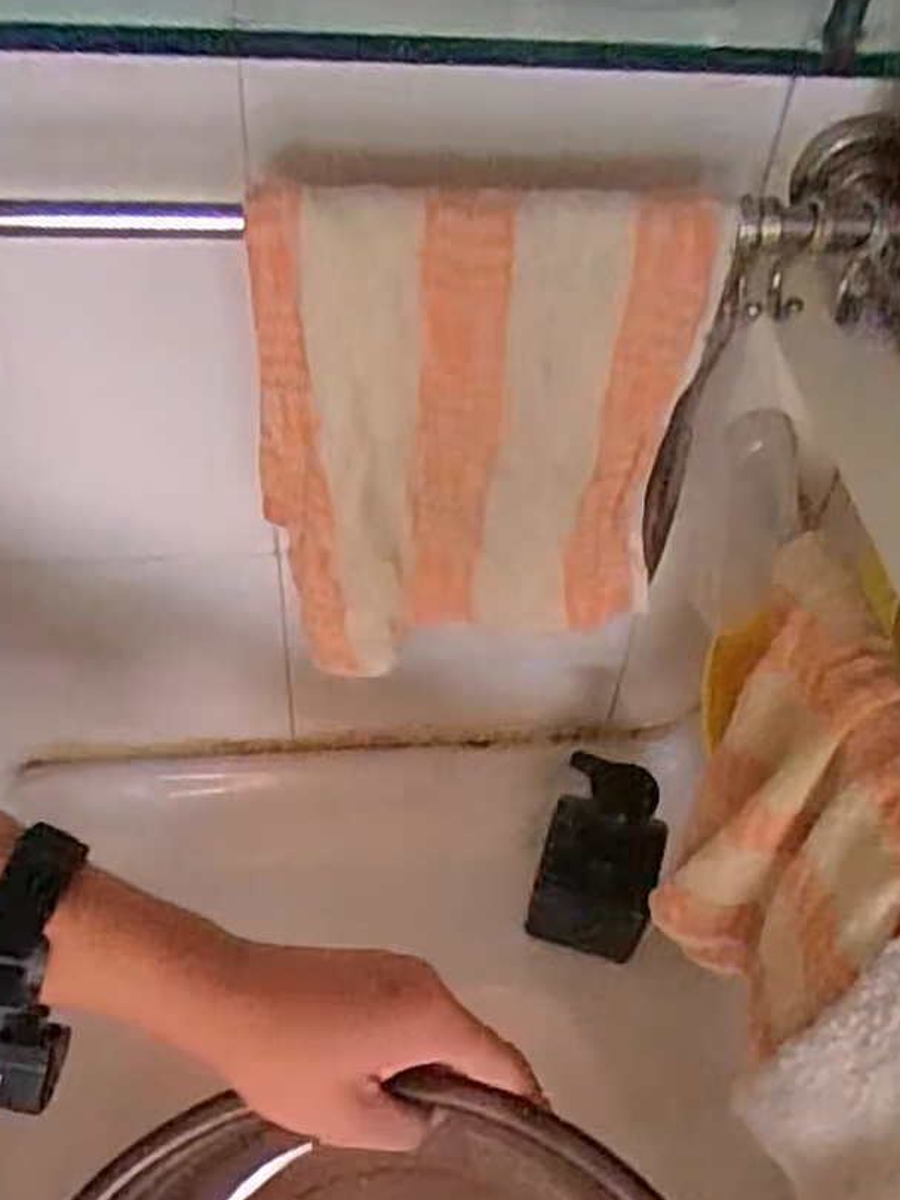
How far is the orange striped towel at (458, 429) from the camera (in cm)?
43.5
